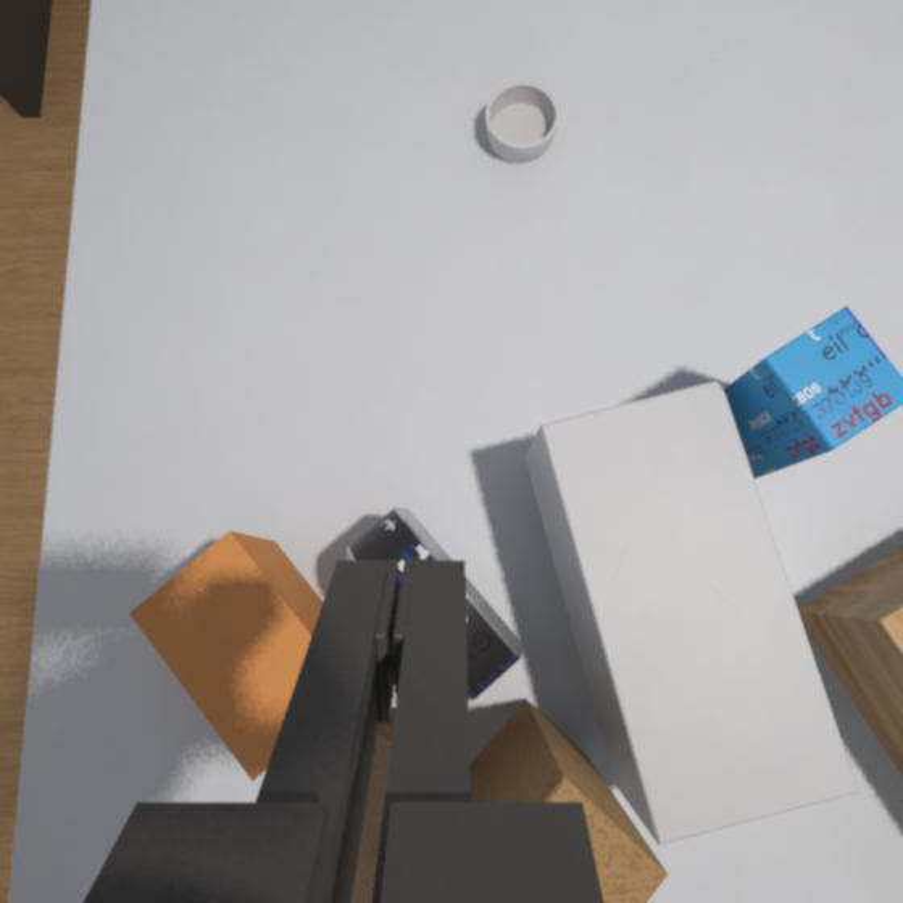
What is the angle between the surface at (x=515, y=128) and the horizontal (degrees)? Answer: 0°
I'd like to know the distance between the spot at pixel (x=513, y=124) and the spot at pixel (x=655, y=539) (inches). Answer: 10in
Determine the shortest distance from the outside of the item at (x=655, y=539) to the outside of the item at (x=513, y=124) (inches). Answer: 6in
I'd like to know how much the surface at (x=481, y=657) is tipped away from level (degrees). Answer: 43°
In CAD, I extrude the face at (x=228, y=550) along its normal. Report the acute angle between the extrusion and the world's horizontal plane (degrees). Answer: 90°
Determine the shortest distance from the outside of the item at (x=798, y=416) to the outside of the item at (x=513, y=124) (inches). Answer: 6in
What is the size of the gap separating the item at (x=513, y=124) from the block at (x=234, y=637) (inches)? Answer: 9in
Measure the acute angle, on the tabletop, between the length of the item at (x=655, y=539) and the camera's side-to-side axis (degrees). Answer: 76°
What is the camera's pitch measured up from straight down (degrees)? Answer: 11°
